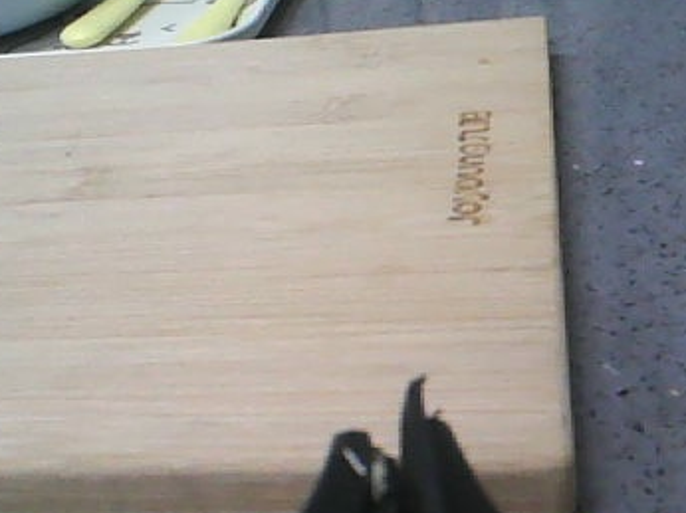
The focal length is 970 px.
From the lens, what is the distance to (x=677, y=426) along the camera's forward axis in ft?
0.663

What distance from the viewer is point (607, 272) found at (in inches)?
9.88

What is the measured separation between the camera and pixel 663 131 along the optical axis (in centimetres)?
31.1

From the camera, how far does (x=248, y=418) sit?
0.202m

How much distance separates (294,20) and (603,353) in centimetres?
28.4

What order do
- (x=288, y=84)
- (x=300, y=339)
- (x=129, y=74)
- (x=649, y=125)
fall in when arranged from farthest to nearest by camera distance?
(x=129, y=74) → (x=288, y=84) → (x=649, y=125) → (x=300, y=339)

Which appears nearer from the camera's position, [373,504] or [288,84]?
[373,504]

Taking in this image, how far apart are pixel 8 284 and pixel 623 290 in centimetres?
16.0

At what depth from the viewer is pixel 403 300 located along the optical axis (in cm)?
22.8

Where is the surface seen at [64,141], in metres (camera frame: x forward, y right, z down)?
(0.333, -0.094, -0.039)

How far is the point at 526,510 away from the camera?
0.605ft

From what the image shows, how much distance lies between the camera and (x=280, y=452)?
7.57 inches

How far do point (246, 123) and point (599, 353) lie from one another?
5.93 inches

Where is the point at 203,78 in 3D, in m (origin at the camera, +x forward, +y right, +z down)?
(0.364, -0.052, -0.067)

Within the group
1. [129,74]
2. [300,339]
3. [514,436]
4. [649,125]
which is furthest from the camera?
[129,74]

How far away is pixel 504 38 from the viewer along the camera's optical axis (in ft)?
1.161

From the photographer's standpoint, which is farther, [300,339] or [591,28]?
[591,28]

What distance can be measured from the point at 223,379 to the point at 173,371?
1.2 cm

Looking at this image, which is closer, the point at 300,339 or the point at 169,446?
the point at 169,446

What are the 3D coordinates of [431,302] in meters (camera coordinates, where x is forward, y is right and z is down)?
(0.225, 0.021, 0.011)

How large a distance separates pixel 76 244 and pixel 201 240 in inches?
1.42

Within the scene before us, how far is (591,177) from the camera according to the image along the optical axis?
0.961 ft

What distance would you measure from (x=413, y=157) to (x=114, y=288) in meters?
0.094
